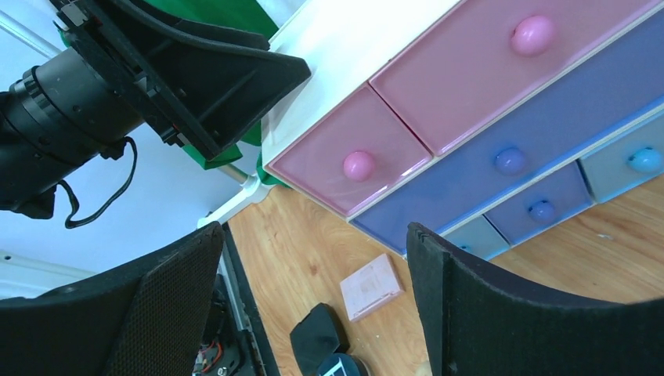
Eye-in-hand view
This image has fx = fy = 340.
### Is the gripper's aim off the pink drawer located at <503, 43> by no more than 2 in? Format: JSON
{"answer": false}

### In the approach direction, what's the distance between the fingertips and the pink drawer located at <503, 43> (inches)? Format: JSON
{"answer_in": 3.3}

